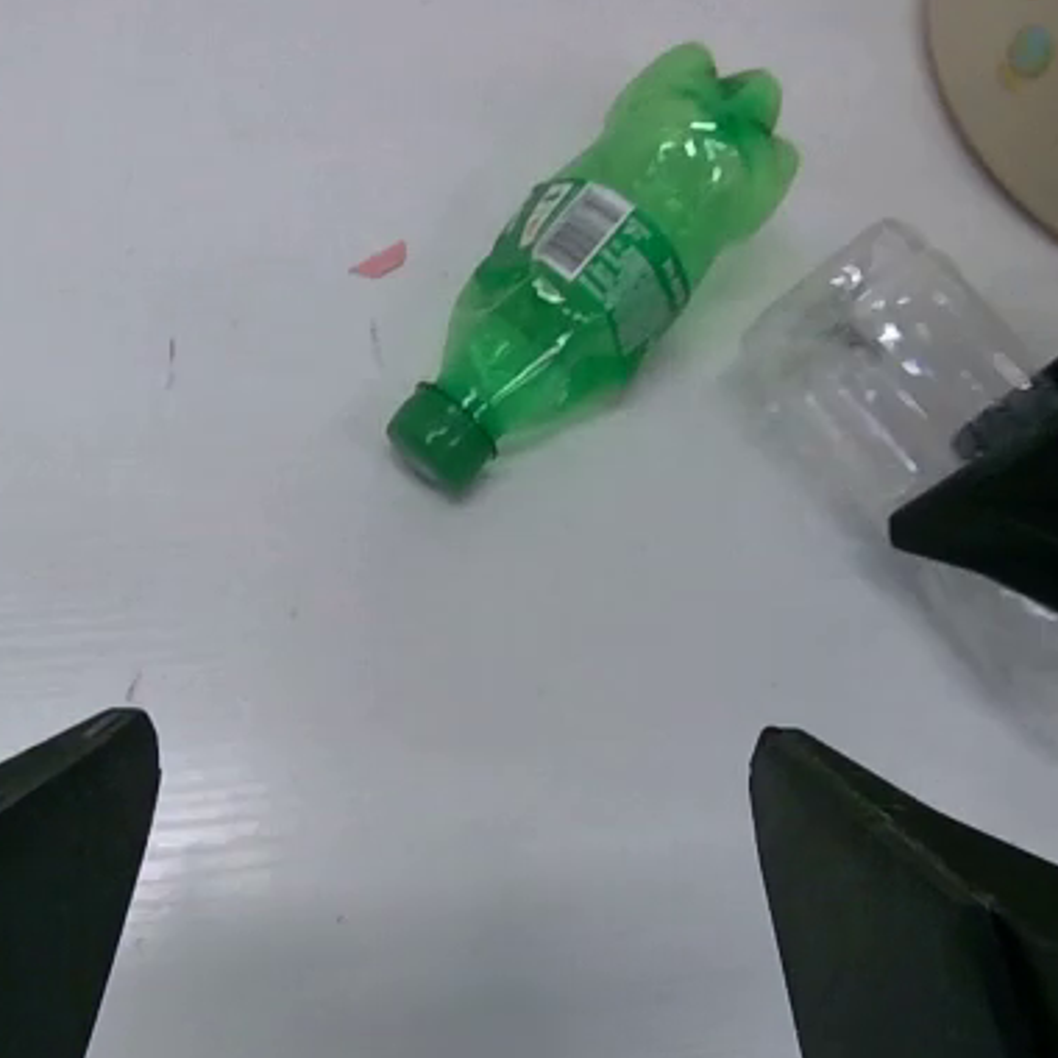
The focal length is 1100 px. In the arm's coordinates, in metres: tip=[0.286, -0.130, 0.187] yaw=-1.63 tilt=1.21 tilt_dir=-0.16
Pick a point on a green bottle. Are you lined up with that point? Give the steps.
Green bottle: at (608, 249)
Where the gripper would land, going straight down: (318, 865)
Offset right in the picture ≈ 0.066 m
Offset up in the picture ≈ 0.169 m
Picture right, in the arm's axes = (cos(yaw), sin(yaw)) = (cos(-1.63), sin(-1.63)) = (-0.059, -0.998)
Picture up, in the arm's axes = (-sin(yaw), cos(yaw)) = (0.998, -0.059)
Move = offset right × picture right + offset up × picture up = 0.066 × (-0.059, -0.998) + 0.169 × (0.998, -0.059) = (0.165, -0.076) m
Target = tip + move = (0.286, -0.130) + (0.165, -0.076) = (0.451, -0.206) m
Distance to move = √(0.165² + (-0.076)²) = 0.182 m
Lined up (within 0.02 m)? 0.182 ≥ 0.02, so no
